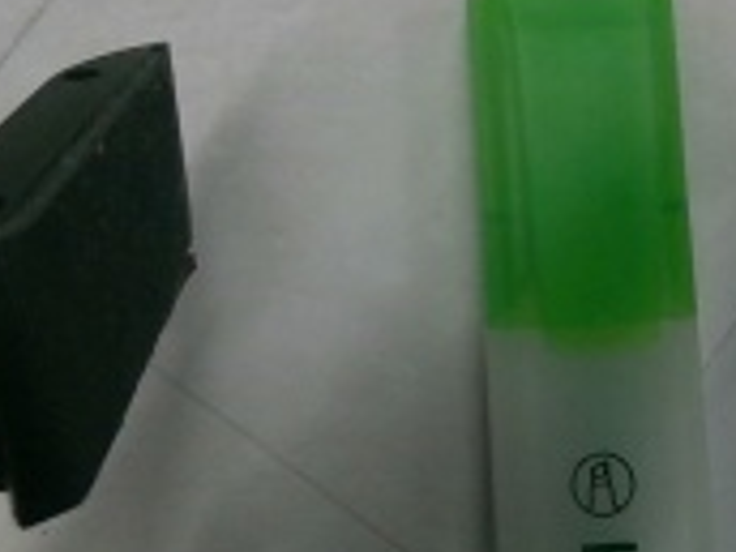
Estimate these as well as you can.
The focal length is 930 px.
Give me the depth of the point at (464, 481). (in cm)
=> 11.8 cm
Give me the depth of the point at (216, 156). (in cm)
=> 11.7 cm
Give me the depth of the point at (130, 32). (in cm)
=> 11.7 cm
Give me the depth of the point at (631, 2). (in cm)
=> 10.0 cm
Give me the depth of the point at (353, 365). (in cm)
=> 11.8 cm
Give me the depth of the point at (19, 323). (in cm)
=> 7.3 cm
